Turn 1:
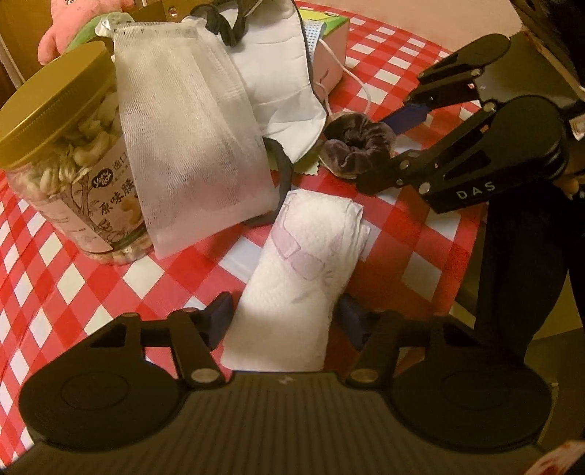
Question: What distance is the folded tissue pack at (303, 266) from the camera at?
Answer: Roughly 6.0 inches.

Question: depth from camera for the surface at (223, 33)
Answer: It's 5.7 inches away.

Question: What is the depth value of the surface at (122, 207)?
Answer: Roughly 5.7 inches from the viewpoint.

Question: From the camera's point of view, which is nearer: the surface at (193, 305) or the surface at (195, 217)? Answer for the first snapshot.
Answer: The surface at (195, 217) is closer to the camera.

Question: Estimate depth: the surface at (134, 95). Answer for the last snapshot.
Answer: Close to 4.5 inches.

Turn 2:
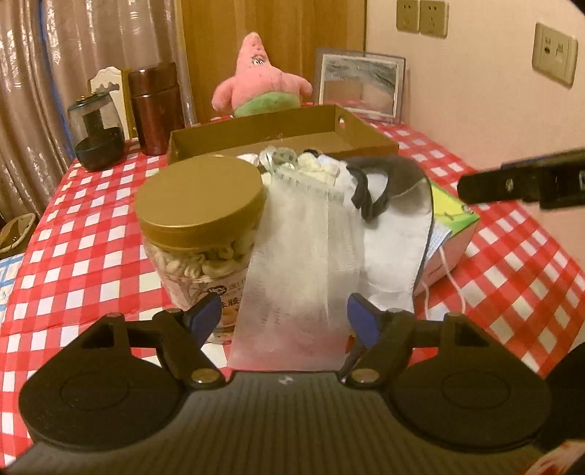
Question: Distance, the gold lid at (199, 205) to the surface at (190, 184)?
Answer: Estimated: 1.1 inches.

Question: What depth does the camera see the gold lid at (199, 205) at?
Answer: Roughly 6.3 inches from the viewpoint.

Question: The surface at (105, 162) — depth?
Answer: Roughly 19.1 inches.

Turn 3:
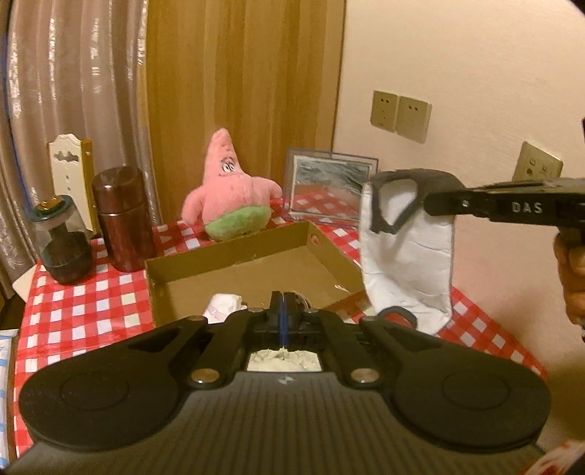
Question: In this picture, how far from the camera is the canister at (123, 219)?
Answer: I'd estimate 17.4 inches.

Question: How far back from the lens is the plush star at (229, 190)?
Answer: Somewhere near 21.2 inches.

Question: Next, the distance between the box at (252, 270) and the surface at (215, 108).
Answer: The distance is about 14.7 inches.

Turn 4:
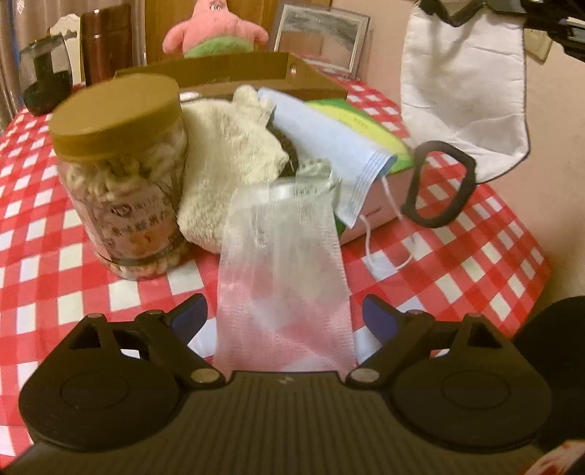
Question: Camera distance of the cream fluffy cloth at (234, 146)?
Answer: Close to 8.6 inches.

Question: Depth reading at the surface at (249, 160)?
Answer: Approximately 8.8 inches.

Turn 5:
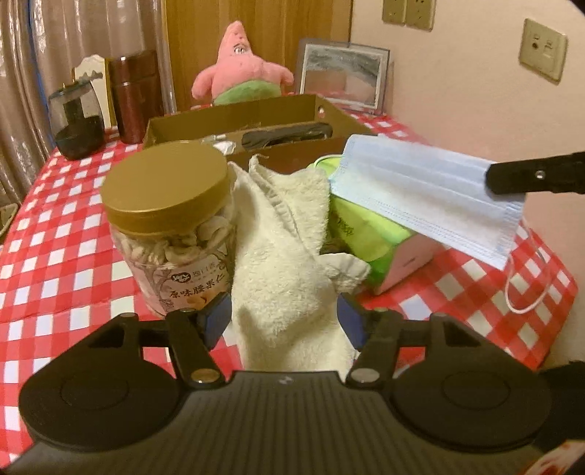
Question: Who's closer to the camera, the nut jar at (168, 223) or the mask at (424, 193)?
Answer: The nut jar is closest.

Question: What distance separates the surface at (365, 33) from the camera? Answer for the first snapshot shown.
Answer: Maybe 13.1 inches.

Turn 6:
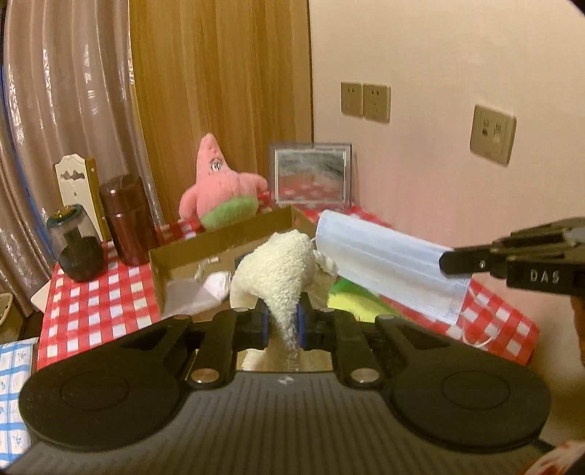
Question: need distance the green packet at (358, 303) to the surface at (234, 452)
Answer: They're about 13.2 inches apart.

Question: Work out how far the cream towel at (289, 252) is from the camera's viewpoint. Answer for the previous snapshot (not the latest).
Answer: It's roughly 7.0 inches from the lens.

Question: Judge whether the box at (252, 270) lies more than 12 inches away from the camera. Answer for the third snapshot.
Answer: yes

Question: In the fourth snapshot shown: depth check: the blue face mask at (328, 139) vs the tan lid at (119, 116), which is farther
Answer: That would be the blue face mask.

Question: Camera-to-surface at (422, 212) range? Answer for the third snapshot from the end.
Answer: About 11.6 inches.

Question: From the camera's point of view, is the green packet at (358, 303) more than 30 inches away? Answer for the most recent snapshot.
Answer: no

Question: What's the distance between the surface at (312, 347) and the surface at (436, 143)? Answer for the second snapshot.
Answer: Straight line: 21.5 inches.

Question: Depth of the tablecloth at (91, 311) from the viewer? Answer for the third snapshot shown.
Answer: Estimated at 15.4 inches.

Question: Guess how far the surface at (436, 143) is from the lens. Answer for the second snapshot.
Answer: It's roughly 20.6 inches from the lens.

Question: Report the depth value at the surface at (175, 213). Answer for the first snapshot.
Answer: It's 5.3 inches away.

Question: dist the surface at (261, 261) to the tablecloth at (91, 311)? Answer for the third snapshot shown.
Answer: ~13.9 inches

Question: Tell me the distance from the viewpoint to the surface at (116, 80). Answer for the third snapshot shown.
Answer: Looks like 38.6 inches.

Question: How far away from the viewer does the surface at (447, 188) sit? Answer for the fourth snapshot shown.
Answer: Looks like 13.3 inches.

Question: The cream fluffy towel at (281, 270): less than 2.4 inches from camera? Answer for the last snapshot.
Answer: no

